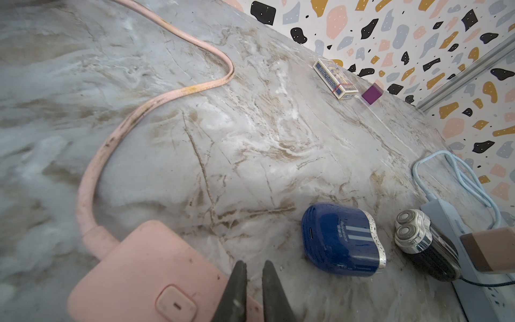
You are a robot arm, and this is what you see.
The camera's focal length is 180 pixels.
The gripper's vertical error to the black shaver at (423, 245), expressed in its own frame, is 2.7 in down.
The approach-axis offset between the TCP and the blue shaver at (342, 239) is 1.5 in.
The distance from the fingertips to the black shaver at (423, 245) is 8.2 in.
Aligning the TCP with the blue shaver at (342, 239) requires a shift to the right.
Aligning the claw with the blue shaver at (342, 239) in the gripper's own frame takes 2.7 in right and 0.8 in down.
